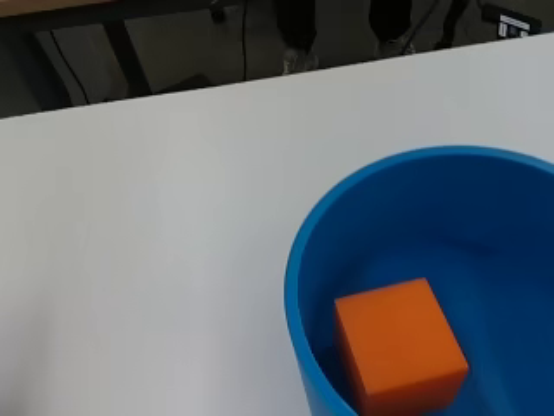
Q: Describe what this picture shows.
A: An orange block sits inside a round blue container on a white table, with a dark floor, cables and someone's feet visible in the background.
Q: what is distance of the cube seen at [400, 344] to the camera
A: Somewhere near 26.4 centimeters.
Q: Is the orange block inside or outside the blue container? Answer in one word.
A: Inside
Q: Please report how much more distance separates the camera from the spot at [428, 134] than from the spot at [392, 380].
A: Approximately 18.4 centimeters.
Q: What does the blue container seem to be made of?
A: It seems to be made of plastic.
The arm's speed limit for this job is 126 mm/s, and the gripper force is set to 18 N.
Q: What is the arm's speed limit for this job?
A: The arm's speed limit is 126 mm/s.
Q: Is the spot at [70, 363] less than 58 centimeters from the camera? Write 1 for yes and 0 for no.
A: 1
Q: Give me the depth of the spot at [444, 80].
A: The camera is 47.5 centimeters from the spot at [444, 80].
